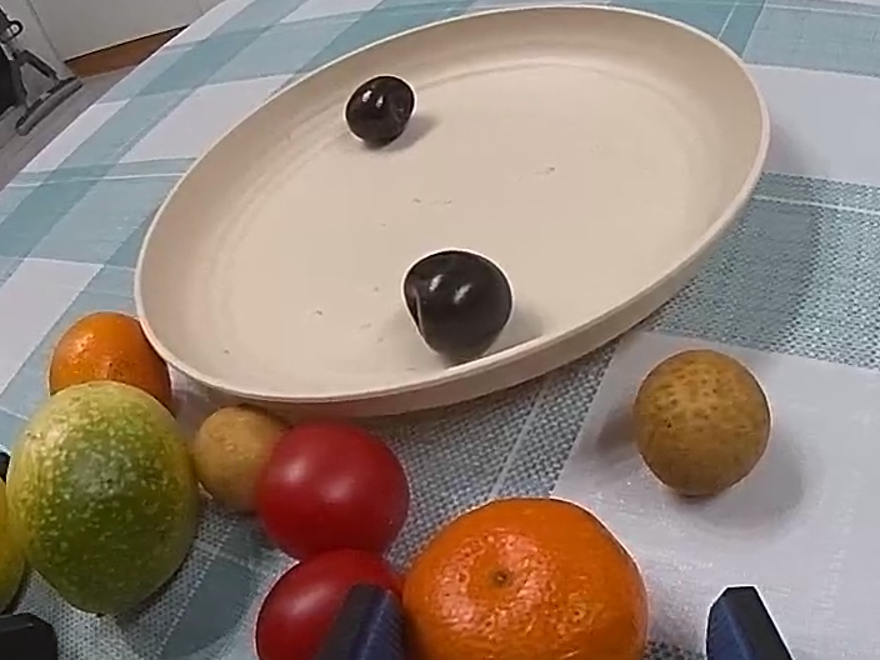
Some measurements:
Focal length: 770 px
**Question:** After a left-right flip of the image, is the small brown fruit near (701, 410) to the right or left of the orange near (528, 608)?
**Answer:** left

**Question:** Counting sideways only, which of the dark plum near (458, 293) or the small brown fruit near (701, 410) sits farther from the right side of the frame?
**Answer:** the dark plum

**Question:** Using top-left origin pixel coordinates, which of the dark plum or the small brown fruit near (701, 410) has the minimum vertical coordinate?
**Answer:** the dark plum

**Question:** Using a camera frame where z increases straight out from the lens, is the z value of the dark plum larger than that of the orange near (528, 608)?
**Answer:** yes

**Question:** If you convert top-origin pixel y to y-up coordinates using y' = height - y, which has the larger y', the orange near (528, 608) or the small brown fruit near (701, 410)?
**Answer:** the small brown fruit

